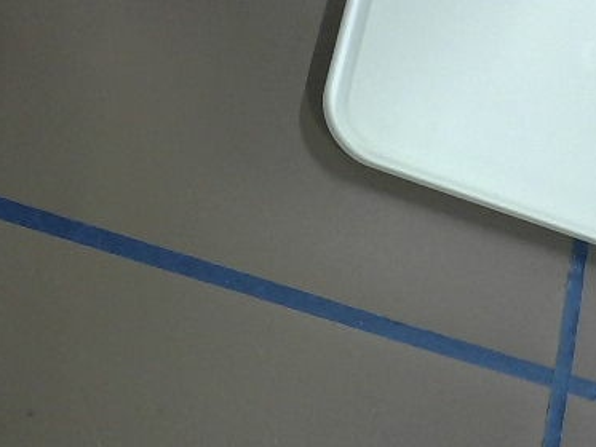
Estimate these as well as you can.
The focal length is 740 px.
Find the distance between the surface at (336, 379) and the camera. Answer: It's about 36.2 cm away.
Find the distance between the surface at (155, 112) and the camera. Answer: It's about 35.8 cm away.
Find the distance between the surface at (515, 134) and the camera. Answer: It's about 41.7 cm away.
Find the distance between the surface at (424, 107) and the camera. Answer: It's about 40.2 cm away.
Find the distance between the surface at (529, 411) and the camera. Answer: It's about 39.1 cm away.
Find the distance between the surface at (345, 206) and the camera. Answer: It's about 38.0 cm away.
